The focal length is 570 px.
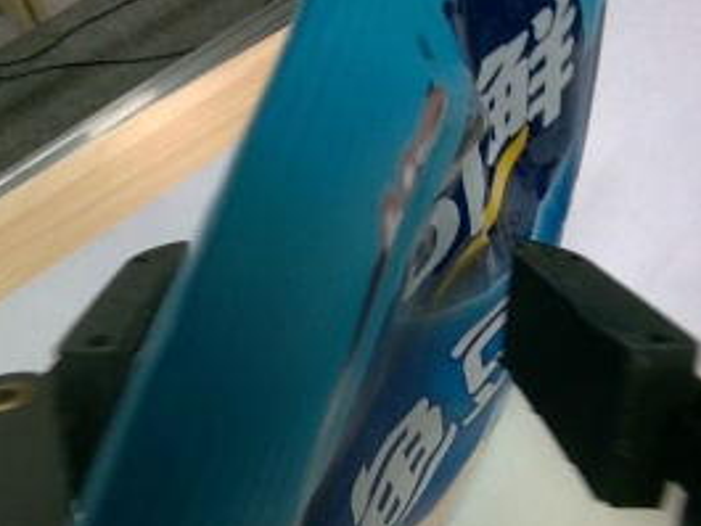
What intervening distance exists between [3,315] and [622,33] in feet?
1.470

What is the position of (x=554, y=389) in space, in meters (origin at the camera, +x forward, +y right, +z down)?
(0.090, 0.030, 0.019)

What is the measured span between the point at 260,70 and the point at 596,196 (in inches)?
9.39

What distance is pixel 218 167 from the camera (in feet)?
1.129

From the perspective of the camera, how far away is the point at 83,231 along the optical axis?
332 millimetres

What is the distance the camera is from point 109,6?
130.3cm

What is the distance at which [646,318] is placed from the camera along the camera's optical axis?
0.082 meters

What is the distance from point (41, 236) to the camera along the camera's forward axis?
0.329 meters

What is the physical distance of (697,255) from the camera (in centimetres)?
34.3

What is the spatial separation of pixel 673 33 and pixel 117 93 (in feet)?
3.507

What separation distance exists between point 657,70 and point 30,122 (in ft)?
3.743

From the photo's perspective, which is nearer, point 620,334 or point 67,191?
point 620,334

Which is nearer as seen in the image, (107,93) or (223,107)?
(223,107)

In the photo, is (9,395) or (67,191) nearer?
(9,395)

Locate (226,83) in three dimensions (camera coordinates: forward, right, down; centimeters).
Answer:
(39.9, -8.9, -12.9)

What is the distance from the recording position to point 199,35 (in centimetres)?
128.9

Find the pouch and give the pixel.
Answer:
(371,260)

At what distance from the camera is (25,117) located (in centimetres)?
112.8
